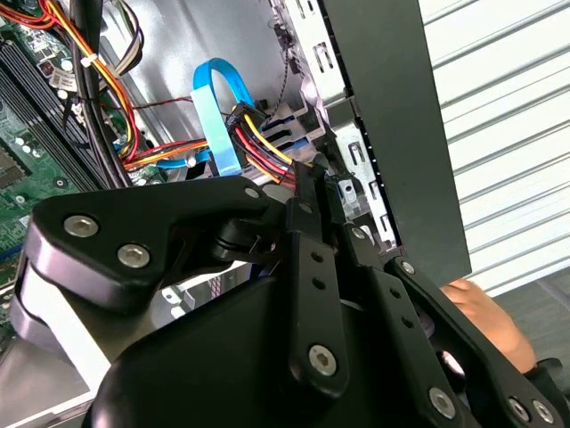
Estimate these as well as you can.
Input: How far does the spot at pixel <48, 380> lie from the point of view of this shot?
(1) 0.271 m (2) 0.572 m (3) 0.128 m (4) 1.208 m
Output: 1
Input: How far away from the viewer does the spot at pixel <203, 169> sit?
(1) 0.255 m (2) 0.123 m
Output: 1
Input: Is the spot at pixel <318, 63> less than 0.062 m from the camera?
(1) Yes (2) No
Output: 2
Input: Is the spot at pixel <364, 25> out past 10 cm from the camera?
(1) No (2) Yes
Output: 2
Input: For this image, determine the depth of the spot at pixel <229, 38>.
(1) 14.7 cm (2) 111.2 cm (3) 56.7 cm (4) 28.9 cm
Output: 4
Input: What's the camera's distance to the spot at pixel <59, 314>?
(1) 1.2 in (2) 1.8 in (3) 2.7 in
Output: 3
